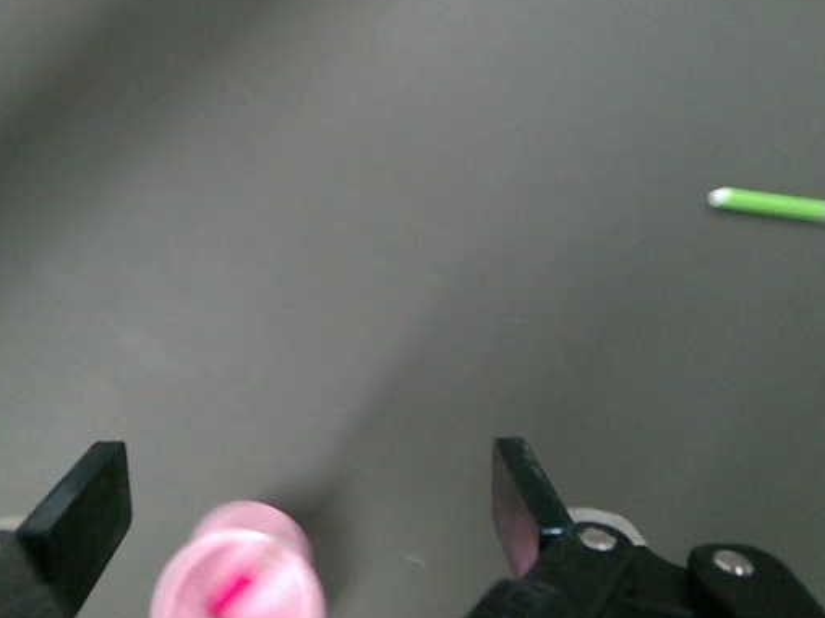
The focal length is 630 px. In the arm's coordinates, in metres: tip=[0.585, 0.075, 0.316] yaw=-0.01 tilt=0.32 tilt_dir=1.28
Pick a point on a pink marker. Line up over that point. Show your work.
Pink marker: pixel (243, 571)
Going straight down, the gripper lands at: (303, 415)
Offset right in the picture: about -0.039 m
Offset up in the picture: about -0.095 m
Picture right, in the arm's axes = (cos(yaw), sin(yaw)) = (cos(-0.01), sin(-0.01)) = (1.000, -0.010)
Picture up, in the arm's axes = (-sin(yaw), cos(yaw)) = (0.010, 1.000)
Move = offset right * picture right + offset up * picture up = -0.039 * (1.000, -0.010) + (-0.095) * (0.010, 1.000) = (-0.040, -0.095) m
Target = tip + move = (0.585, 0.075) + (-0.040, -0.095) = (0.545, -0.020) m
Length of the move = sqrt((-0.040)^2 + (-0.095)^2) = 0.103 m
Already lined up (within 0.02 m)? 0.103 >= 0.02, so no
